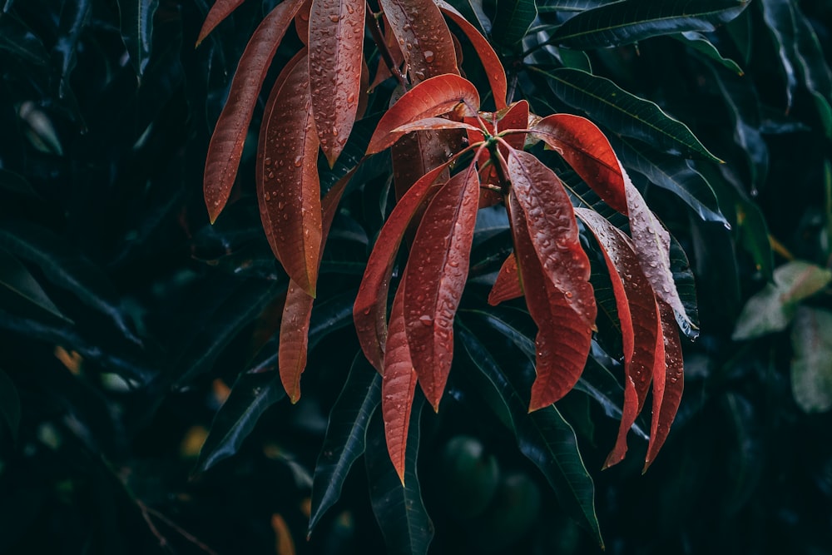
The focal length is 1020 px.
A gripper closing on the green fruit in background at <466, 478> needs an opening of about 6.4 cm.
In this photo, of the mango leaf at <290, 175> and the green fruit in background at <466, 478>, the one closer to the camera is the mango leaf.
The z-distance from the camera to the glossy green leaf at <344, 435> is 81.6 cm.
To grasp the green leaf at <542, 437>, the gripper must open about 4.1 cm.
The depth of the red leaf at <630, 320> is 56.1 cm.
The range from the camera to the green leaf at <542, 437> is 78.8 cm.
